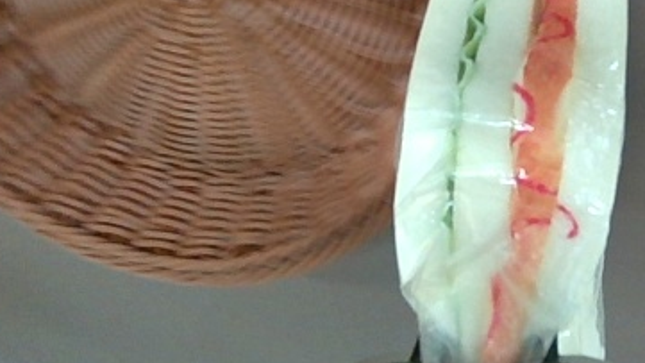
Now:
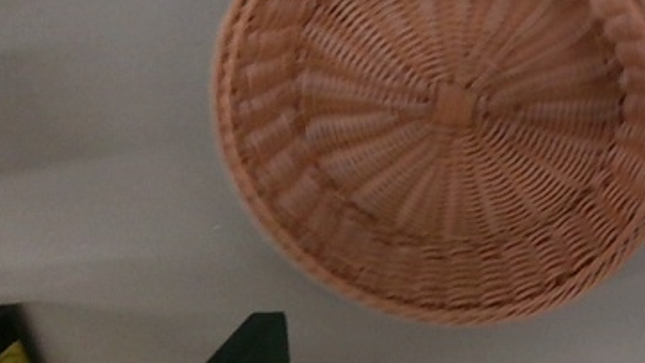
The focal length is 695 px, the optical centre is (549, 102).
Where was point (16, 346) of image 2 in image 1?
out of view
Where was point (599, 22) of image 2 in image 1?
out of view
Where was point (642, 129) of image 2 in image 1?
hidden
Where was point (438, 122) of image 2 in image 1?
out of view
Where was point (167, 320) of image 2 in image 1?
out of view
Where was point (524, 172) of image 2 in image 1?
[260, 91]
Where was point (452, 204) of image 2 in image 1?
[156, 98]
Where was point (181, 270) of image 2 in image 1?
out of view
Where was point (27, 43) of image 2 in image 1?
out of view
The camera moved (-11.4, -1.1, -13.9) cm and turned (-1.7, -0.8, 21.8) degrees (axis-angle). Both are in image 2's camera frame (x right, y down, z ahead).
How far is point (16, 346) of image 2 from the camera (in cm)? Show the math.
In image 1: out of view, so can't triangulate
Depth ≈ 52.7 cm
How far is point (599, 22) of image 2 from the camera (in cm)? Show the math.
In image 1: out of view, so can't triangulate
Depth ≈ 44.3 cm
